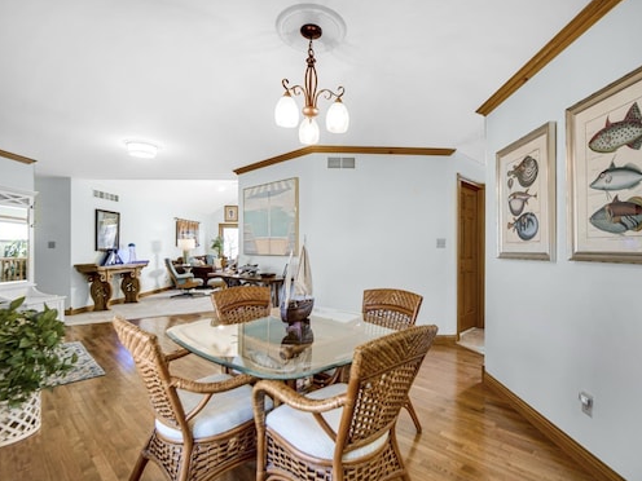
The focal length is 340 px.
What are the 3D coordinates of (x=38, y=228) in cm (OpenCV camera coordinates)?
(-500, -21, 634)

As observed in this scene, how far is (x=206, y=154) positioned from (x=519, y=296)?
13.2ft

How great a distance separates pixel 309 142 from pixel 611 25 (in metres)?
1.64

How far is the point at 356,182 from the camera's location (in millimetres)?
4205

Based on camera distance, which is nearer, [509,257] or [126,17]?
[126,17]

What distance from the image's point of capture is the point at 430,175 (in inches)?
164

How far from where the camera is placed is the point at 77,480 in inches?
70.6

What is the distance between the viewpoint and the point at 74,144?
4.27 metres

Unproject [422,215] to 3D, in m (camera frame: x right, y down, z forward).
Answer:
(1.29, -0.31, 4.14)

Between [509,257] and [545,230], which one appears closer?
[545,230]

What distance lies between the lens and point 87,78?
2603mm

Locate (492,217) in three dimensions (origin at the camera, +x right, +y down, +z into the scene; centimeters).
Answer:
(146, -19, 276)

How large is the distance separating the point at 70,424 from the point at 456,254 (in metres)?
3.97

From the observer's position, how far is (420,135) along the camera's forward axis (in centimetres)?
366

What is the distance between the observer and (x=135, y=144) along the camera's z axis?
13.4ft

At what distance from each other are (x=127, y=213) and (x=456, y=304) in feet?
23.8

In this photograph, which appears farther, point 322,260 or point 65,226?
point 65,226

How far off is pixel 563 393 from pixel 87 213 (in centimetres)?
771

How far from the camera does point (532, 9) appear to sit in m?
1.72

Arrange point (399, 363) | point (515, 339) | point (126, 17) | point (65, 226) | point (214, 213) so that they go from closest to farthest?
point (399, 363), point (126, 17), point (515, 339), point (65, 226), point (214, 213)

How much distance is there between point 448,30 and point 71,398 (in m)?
3.76

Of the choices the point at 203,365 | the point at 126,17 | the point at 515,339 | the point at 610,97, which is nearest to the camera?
the point at 610,97

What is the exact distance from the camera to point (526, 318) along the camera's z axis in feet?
7.44
